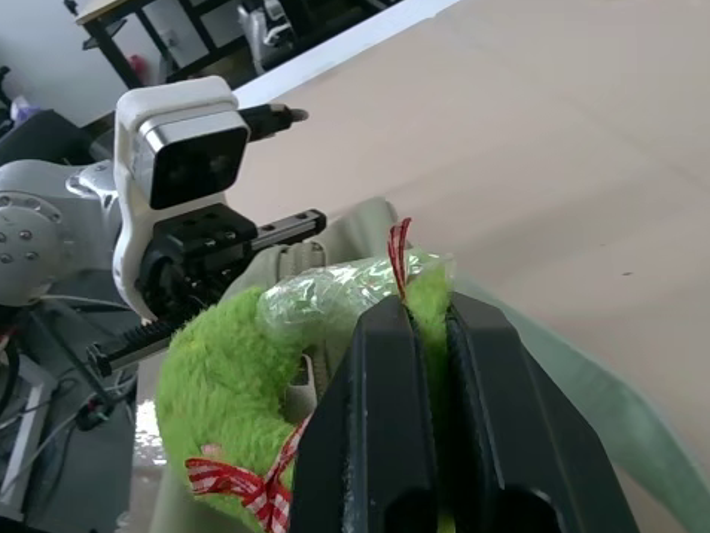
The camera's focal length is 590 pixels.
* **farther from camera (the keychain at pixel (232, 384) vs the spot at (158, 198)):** The spot at (158, 198)
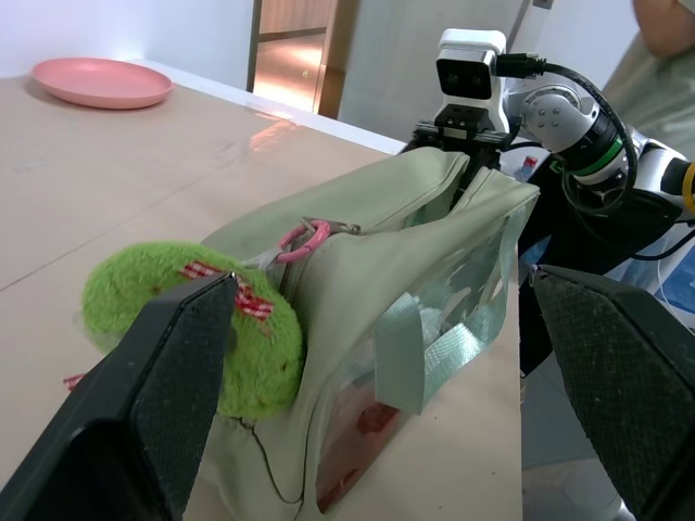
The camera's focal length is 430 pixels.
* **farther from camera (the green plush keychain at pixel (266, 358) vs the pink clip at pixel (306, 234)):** The pink clip
